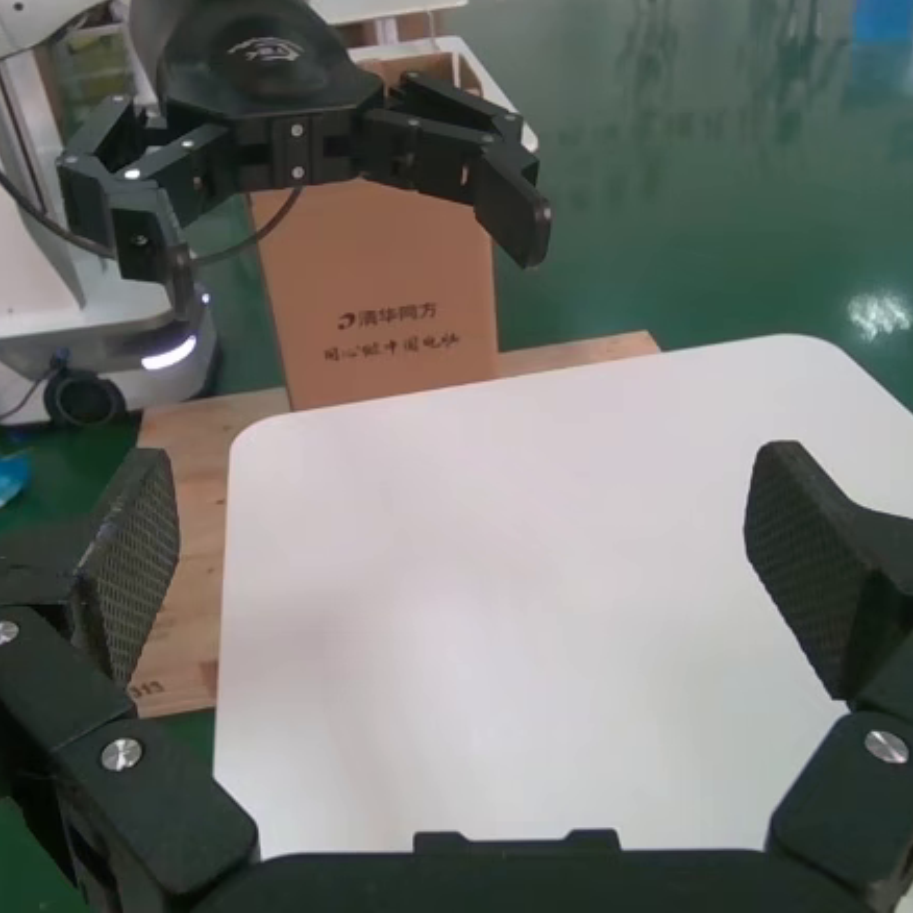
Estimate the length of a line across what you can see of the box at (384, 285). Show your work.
True span ~ 31.7 cm
Opposite edges: (272, 304), (492, 268)
Apparent span = sqrt((492 - 272)**2 + (304 - 268)**2) = 223 px
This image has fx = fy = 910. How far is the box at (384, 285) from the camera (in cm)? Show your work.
Distance from the camera = focal length * true span / apparent span = 910 * 31.7 / 223 = 129.4 cm
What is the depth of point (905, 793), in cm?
7.3
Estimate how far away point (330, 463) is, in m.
0.677
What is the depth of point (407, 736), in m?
0.490
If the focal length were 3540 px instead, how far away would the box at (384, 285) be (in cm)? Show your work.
Distance from the camera = focal length * true span / apparent span = 3540 * 31.7 / 223 = 503.2 cm
